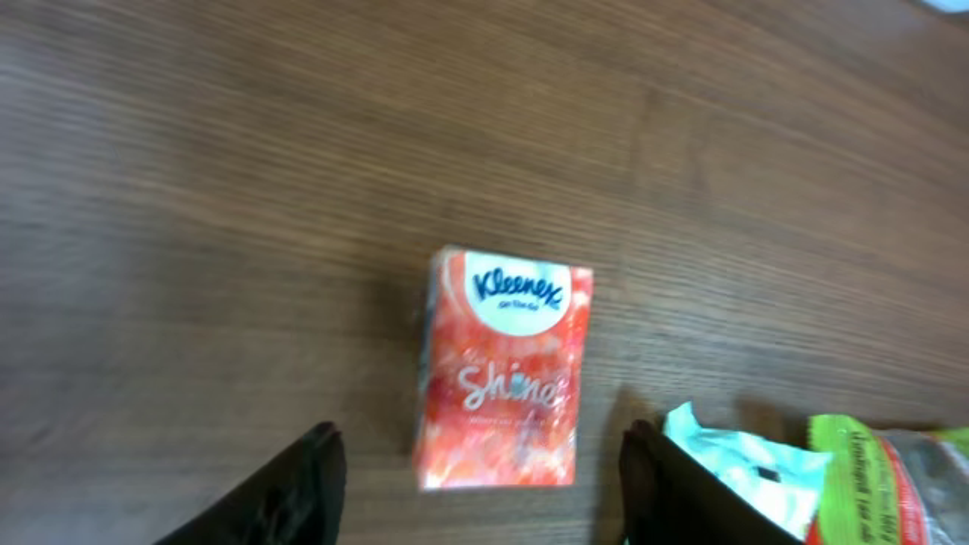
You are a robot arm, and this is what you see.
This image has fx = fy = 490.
[request] In a pixel editor, which arrow, left or right, would you hold to drag a marker placed on the pale green packet @ (x=897, y=483) over to the red packet @ (x=506, y=302)?
[reply] Left
[request] Which side of the image is free of the pale green packet @ (x=897, y=483), right or left?
[reply] Left
